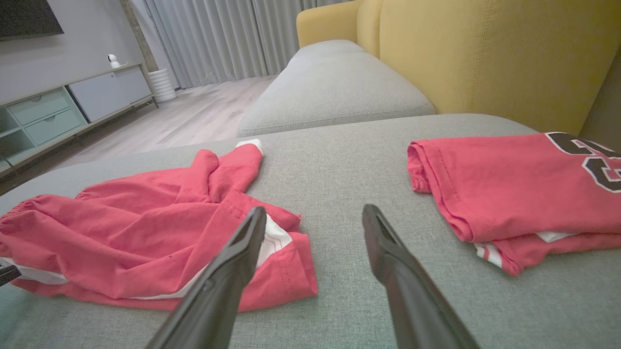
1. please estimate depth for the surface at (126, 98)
Roughly 2.306 m.
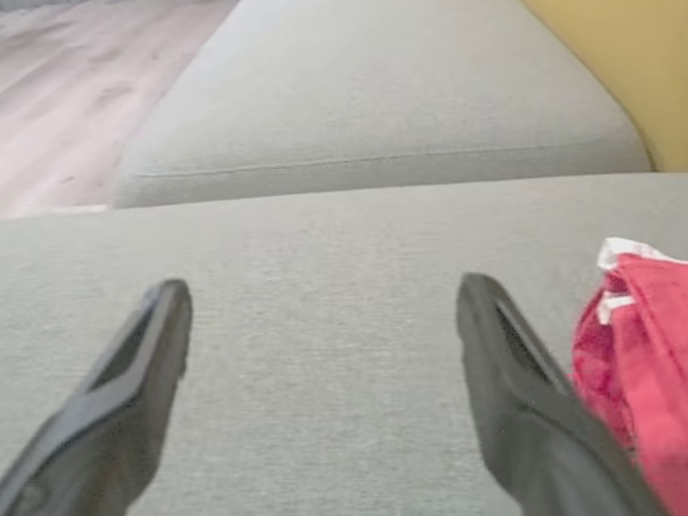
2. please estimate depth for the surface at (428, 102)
Roughly 0.684 m.
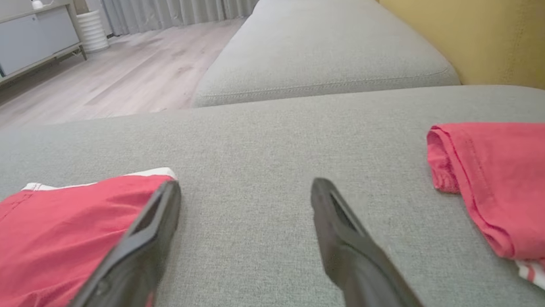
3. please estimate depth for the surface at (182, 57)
Roughly 2.408 m.
